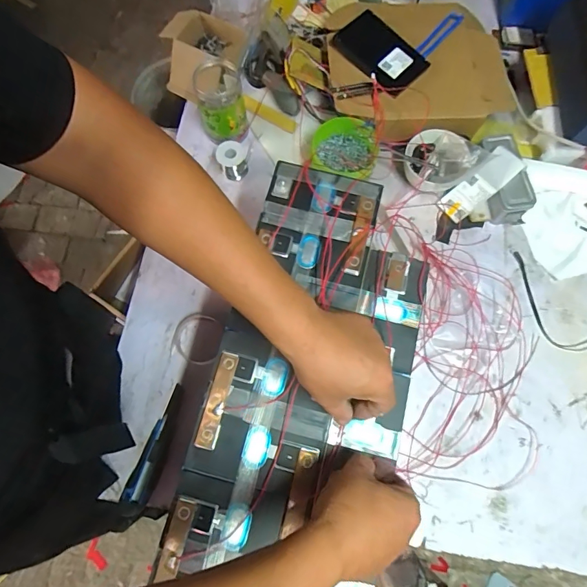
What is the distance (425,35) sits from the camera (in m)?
0.795

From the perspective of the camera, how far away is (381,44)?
0.783m

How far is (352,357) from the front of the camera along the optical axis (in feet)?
1.280

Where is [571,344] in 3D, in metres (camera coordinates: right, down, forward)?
(0.467, 0.086, 0.699)

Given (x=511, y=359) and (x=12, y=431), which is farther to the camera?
(x=511, y=359)

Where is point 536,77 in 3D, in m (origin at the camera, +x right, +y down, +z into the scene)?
(0.480, -0.425, 0.819)

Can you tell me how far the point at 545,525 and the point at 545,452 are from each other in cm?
10.3

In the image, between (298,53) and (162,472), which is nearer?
(162,472)

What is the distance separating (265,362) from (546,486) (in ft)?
1.614

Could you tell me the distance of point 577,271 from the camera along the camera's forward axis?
737 millimetres

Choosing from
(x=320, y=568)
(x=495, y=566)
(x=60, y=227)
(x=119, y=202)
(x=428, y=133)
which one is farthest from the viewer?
(x=60, y=227)

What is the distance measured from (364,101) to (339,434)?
0.592m

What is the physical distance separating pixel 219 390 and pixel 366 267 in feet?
0.772

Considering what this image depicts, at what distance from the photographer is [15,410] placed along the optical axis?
0.326 meters

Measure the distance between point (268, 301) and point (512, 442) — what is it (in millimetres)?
520

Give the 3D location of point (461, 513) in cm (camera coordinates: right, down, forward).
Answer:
(25.2, 33.0, 62.3)

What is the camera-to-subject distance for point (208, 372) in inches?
26.66

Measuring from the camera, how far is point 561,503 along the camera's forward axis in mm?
624

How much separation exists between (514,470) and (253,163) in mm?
697

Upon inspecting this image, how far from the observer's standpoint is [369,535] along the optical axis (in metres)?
0.332

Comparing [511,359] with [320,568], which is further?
[511,359]

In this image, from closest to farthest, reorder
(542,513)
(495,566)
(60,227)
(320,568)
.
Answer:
(320,568) → (542,513) → (495,566) → (60,227)

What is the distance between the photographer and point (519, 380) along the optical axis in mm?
685
